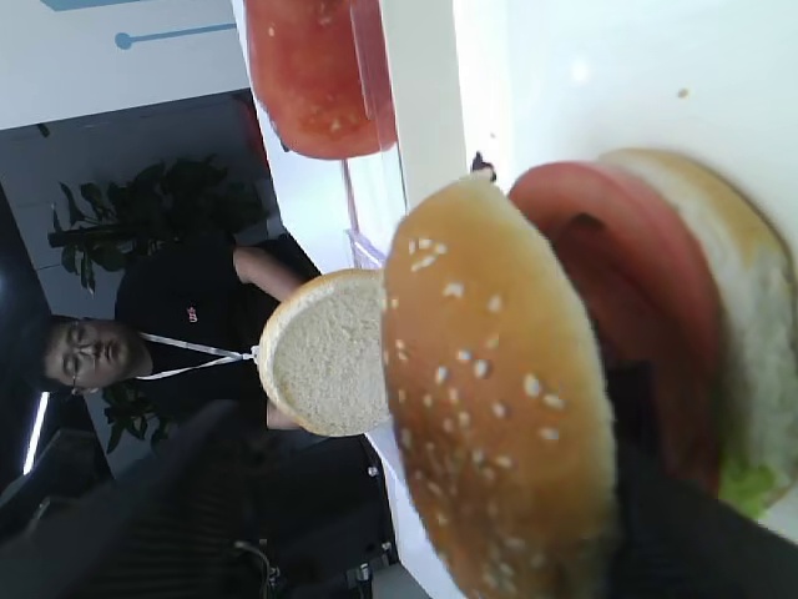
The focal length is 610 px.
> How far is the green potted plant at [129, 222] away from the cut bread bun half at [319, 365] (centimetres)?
Approx. 332.4 centimeters
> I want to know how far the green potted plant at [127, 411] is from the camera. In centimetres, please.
Approx. 353.6 centimeters
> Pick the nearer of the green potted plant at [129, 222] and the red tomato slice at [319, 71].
The red tomato slice
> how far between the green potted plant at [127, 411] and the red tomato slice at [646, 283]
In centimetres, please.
Approx. 386.0 centimeters
